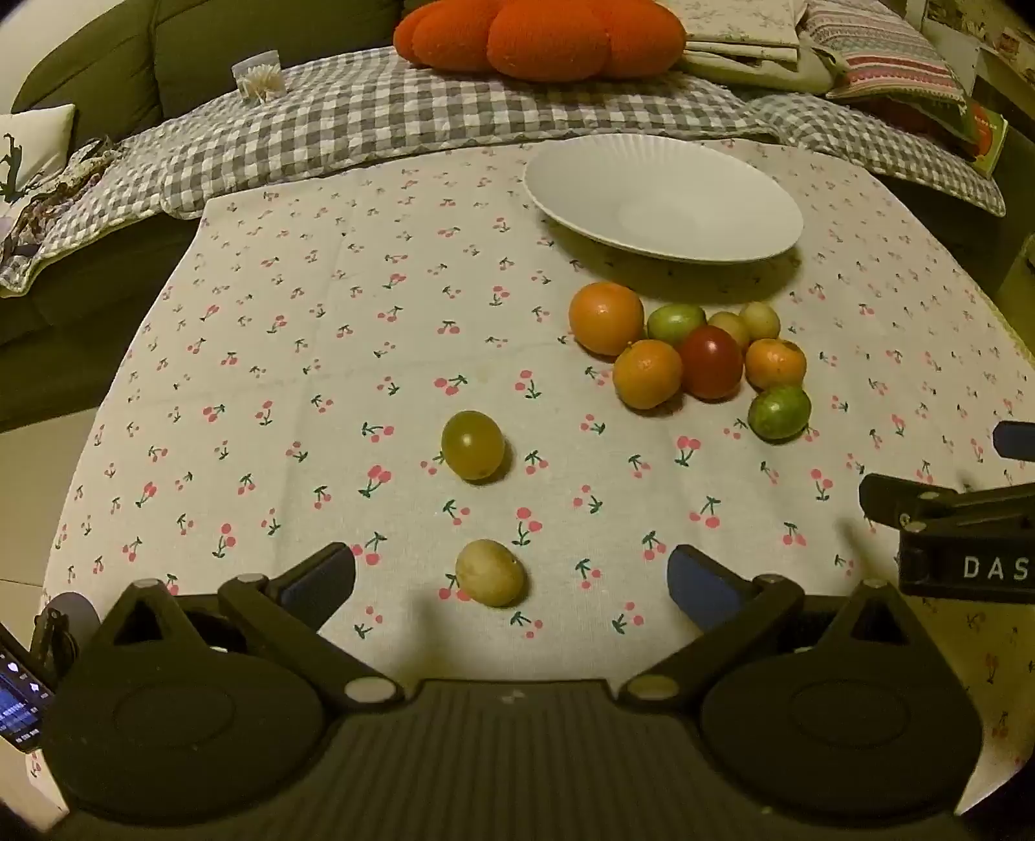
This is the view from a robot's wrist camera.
**Question:** Find which of the green grape-like fruit located at (473, 445) and the grey checked blanket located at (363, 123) lies farther from the camera.
A. the green grape-like fruit
B. the grey checked blanket
**Answer:** B. the grey checked blanket

**Question:** Find the distance between the white ribbed plate and the camera.
A. 120.1cm
B. 65.6cm
C. 19.5cm
D. 35.8cm
**Answer:** D. 35.8cm

**Question:** Estimate the camera's range to the pale round fruit located at (489, 573).
A. 24.9cm
B. 17.7cm
**Answer:** B. 17.7cm

**Question:** Width across the green grape-like fruit located at (473, 445), please.
A. 6.2cm
B. 3.0cm
**Answer:** B. 3.0cm

